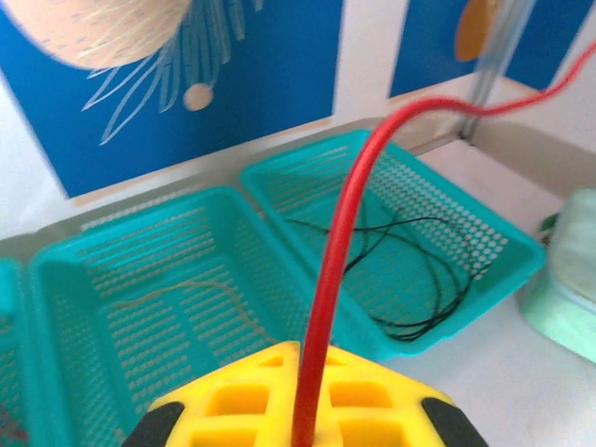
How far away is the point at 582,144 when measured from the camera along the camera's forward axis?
693 millimetres

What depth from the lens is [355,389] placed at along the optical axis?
7.3cm

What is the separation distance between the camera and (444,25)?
25.35 inches

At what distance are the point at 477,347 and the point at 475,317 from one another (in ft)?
0.385

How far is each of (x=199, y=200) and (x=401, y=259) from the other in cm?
31.0

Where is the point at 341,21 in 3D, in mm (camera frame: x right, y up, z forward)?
(61, 287, 522)

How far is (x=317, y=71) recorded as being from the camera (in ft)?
1.817

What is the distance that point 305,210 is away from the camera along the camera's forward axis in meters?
0.632

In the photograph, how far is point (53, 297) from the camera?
400mm

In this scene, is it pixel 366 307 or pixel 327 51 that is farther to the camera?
pixel 327 51

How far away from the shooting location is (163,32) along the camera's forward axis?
40.4cm

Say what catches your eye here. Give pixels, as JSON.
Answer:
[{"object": "red cable", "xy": [348, 215]}, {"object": "tan cable", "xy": [184, 284]}]

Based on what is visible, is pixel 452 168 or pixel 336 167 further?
pixel 452 168

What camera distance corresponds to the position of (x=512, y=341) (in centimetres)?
47.5

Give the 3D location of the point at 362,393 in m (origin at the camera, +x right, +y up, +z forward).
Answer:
(0.013, -0.034, 0.073)

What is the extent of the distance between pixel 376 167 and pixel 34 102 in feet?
1.594

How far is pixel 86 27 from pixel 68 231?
10.07 inches

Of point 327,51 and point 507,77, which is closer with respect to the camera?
point 327,51
